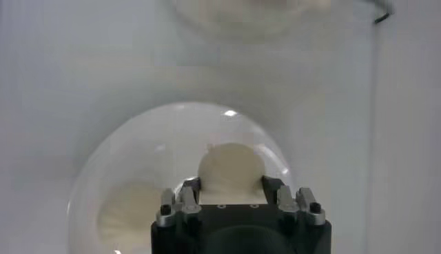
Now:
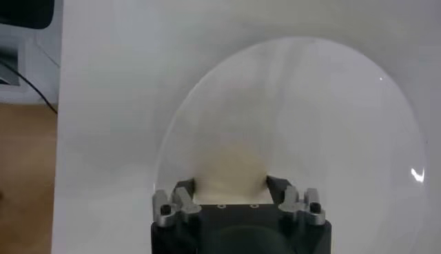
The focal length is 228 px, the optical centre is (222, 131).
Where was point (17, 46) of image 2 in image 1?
out of view
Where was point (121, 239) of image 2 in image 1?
out of view
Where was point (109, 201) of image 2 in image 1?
[28, 236]
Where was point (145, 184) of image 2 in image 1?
[63, 219]
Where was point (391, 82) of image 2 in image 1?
[263, 132]
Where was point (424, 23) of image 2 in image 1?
[293, 85]
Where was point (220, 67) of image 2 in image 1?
[122, 127]
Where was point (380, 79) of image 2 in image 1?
[255, 129]
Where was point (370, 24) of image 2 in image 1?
[252, 86]
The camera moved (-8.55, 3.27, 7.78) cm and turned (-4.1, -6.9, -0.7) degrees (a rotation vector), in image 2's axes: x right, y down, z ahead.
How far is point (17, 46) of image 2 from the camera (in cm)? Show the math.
Match in image 1: out of view, so can't triangulate
Estimated depth ~ 65.3 cm
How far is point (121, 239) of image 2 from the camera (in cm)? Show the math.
Match in image 1: out of view, so can't triangulate
Estimated depth ~ 23.2 cm
